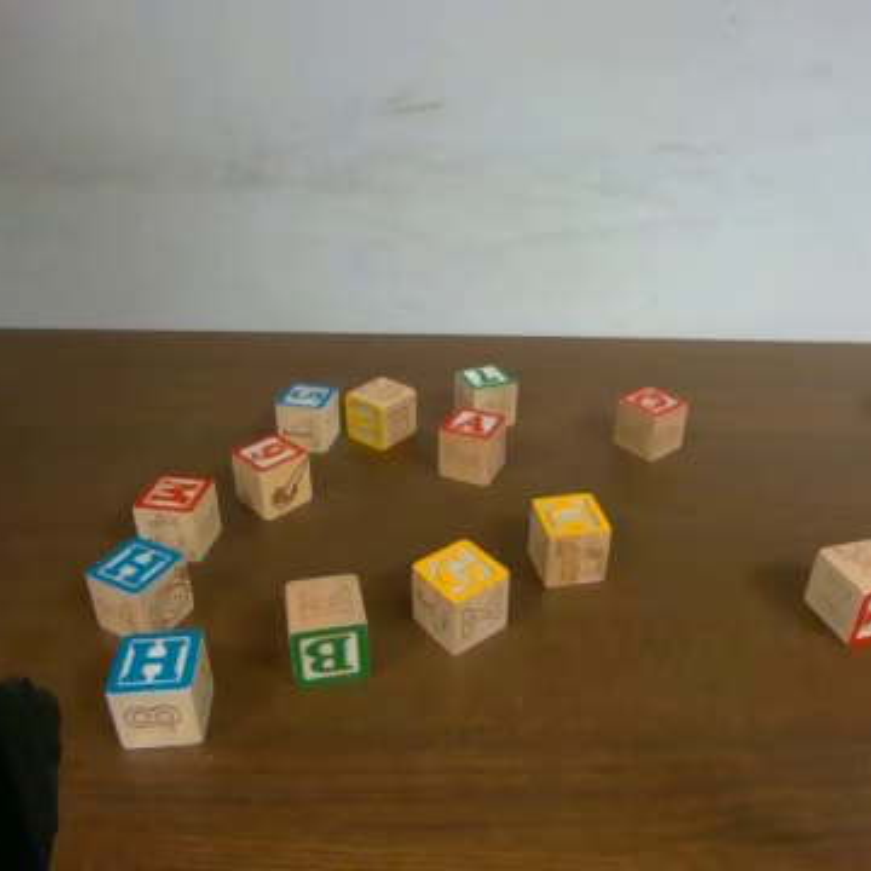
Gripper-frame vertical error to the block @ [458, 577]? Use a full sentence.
The TCP, moving up or down in the gripper's frame to center on the block @ [458, 577], needs to go 12.5 centimetres down.
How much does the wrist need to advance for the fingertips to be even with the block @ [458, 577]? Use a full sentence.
Moving straight along its axis, the tool tip reaches the level of the block @ [458, 577] after 19.8 centimetres.
